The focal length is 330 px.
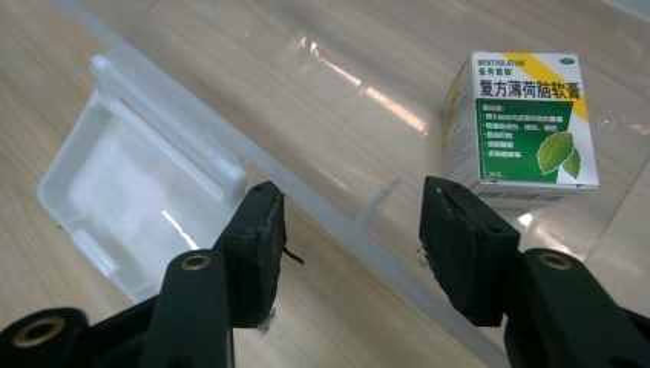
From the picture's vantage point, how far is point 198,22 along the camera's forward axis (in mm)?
223

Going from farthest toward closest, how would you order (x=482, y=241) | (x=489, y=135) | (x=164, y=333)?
(x=489, y=135), (x=482, y=241), (x=164, y=333)

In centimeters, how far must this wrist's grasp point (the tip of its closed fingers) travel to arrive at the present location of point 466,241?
4.4

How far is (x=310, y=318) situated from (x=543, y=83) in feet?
0.495

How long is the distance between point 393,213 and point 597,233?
0.341 feet

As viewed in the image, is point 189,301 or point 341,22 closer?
point 189,301

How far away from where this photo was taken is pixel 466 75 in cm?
15.2

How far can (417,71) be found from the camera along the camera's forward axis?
0.202 metres

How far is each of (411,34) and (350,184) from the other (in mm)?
107

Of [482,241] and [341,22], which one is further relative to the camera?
[341,22]

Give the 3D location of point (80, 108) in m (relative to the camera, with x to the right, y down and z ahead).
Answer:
(-0.154, -0.048, 0.209)

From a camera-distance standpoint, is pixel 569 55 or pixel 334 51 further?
pixel 334 51

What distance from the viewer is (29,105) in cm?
21.2

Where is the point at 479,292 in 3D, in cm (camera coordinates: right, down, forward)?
(3.5, 2.4, 7.5)

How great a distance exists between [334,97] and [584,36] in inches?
6.22

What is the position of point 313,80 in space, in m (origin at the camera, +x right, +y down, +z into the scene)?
(-0.007, -0.063, 0.205)

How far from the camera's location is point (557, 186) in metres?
0.128

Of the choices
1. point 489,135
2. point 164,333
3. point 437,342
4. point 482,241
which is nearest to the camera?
point 164,333

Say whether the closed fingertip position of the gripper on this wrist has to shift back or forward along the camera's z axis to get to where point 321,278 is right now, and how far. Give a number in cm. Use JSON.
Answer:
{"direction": "forward", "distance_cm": 5.9}

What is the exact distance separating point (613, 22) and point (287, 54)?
7.97 inches

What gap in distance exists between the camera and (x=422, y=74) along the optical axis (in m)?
0.202

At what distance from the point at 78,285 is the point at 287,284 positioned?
113 millimetres

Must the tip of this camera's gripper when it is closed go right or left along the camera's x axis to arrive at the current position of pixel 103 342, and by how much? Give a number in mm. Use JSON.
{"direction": "left", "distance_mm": 48}

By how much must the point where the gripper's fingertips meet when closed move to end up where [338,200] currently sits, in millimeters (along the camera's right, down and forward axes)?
(-1, 2, 70)

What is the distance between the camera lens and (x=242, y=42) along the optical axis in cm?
21.6

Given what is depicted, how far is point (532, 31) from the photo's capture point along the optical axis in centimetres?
20.6

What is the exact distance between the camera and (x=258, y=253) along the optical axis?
0.070m
